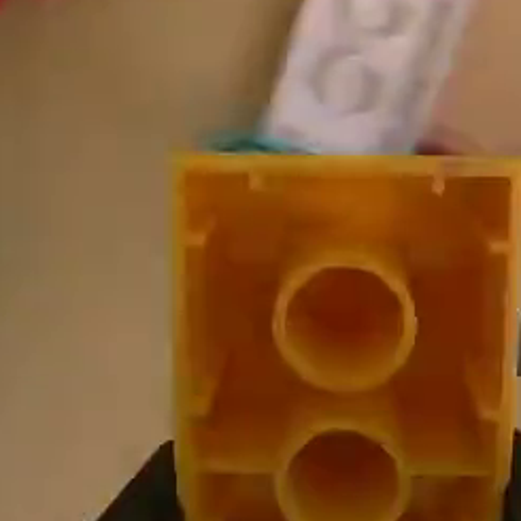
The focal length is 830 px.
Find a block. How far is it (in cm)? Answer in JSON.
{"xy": [347, 288], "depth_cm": 7.8}
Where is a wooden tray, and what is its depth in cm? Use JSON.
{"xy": [45, 109], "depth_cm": 17.5}
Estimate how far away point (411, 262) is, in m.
0.077
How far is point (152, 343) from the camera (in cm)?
18.6
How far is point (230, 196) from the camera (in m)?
0.075
